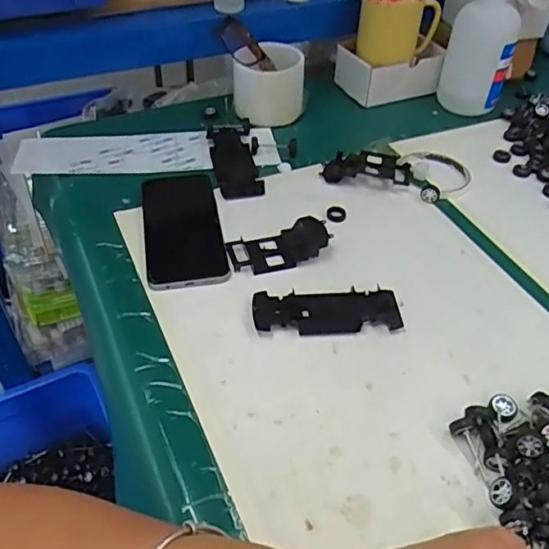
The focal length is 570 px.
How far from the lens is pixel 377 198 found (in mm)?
618

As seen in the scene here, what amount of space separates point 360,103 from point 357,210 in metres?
0.21

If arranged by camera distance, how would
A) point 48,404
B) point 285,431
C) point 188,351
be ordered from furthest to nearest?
point 48,404 → point 188,351 → point 285,431

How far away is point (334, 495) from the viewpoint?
37.9 cm

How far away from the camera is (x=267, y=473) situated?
38.8 cm

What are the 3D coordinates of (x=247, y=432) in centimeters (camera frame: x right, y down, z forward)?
(-1.9, 11.4, 41.1)

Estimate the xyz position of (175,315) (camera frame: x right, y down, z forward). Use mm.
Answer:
(-85, 35, 491)

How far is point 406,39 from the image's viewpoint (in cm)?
74.2

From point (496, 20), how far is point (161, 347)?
554mm

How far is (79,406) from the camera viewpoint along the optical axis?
3.296ft

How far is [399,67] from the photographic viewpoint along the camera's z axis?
0.73m

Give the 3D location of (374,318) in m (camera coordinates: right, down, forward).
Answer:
(0.085, 0.037, 0.483)

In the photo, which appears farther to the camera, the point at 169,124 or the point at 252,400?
the point at 169,124

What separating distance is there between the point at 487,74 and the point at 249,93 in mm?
299

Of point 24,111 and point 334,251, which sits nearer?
point 334,251

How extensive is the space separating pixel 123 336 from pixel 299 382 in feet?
0.50

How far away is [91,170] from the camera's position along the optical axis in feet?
2.07

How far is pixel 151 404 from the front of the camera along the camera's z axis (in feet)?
1.39

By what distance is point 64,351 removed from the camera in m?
0.98

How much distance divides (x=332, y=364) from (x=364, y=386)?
0.03 meters

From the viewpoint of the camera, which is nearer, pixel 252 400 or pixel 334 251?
pixel 252 400

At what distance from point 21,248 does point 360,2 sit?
596 mm

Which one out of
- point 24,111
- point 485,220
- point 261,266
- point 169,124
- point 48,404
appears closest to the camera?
point 261,266
